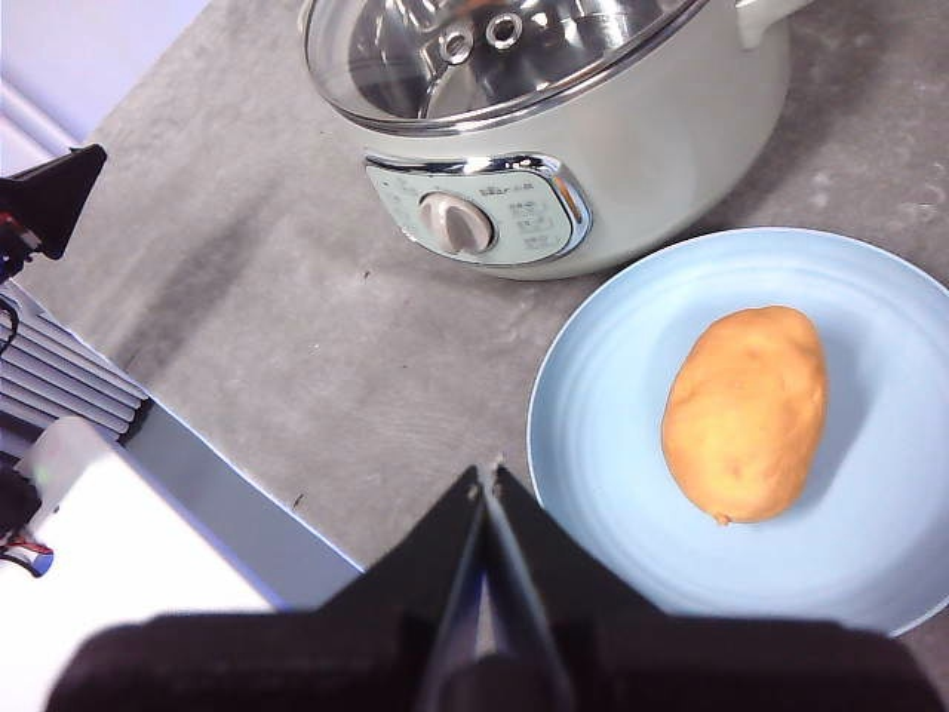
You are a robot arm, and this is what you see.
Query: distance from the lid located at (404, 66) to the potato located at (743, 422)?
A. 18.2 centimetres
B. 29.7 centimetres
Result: B
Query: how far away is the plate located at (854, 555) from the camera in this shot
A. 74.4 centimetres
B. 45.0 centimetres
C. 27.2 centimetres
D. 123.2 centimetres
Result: C
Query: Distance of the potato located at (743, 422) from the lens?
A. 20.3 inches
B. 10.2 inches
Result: B
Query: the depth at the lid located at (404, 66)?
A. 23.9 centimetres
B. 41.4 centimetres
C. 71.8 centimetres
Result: B
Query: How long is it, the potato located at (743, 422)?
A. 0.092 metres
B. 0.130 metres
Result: A
